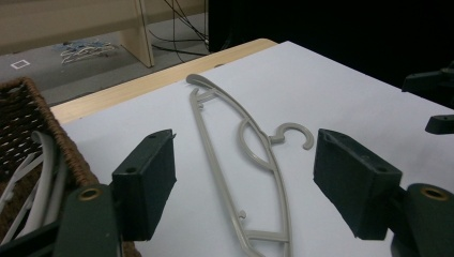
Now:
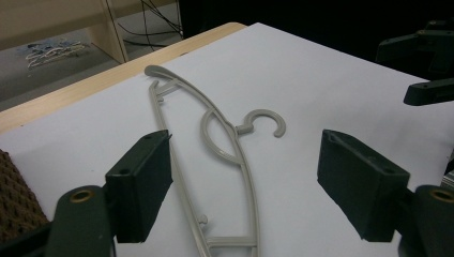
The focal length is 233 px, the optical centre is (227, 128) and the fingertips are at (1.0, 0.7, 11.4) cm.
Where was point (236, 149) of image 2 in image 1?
[269, 156]
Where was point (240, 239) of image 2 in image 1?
[274, 234]
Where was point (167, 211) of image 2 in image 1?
[208, 205]
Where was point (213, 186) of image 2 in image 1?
[249, 187]
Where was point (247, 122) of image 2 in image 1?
[279, 133]
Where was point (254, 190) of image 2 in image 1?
[286, 193]
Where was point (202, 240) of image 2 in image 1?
[242, 231]
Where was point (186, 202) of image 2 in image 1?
[227, 199]
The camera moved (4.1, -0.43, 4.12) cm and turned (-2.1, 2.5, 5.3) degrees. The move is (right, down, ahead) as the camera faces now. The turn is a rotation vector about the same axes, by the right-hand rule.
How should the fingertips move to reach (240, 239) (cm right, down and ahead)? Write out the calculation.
In image 1: (274, 234)
Lens distortion: small
With the camera's turn undone = (274, 234) rotated by (2.1, -2.5, -5.3) degrees = (272, 219)
Shift in x = 272 − 240 = 32 px
Pixels from centre = 272 − 227 = 45 px
Depth = (focal length × move right − pixels from centre × move ahead) / shift = (233 × 4.1 − 45 × 4.12) / 32 = (955.3 − 185.4) / 32 = 769.9 / 32 = 24.1 cm
Right of the camera = (x − centre x) × depth / focal length = (240 − 227) × 24.1 / 233 = 1.3 cm
Down from the camera = (y − centre y) × depth / focal length = (239 − 128) × 24.1 / 233 = 11.5 cm
Offset = (right, down, depth) − fingertips = (1.3, 11.5, 24.1) − (1.0, 0.7, 11.4) = (0.3, 10.8, 12.7) cm
Would the fingertips close on that exact spot? no
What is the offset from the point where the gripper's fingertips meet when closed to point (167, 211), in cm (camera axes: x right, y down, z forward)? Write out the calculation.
In image 1: (208, 205)
Lens distortion: small
With the camera's turn undone = (208, 205) rotated by (2.1, -2.5, -5.3) degrees = (205, 198)
Shift in x = 205 − 167 = 38 px
Pixels from centre = 205 − 227 = -22 px
Depth = (focal length × move right − pixels from centre × move ahead) / shift = (233 × 4.1 − (-22) × 4.12) / 38 = (955.3 − (-90.64)) / 38 = 1045.94 / 38 = 27.5 cm
Right of the camera = (x − centre x) × depth / focal length = (167 − 227) × 27.5 / 233 = -7.1 cm
Down from the camera = (y − centre y) × depth / focal length = (211 − 128) × 27.5 / 233 = 9.8 cm
Offset = (right, down, depth) − fingertips = (-7.1, 9.8, 27.5) − (1.0, 0.7, 11.4) = (-8.1, 9.1, 16.1) cm
Would the fingertips close on that exact spot? no
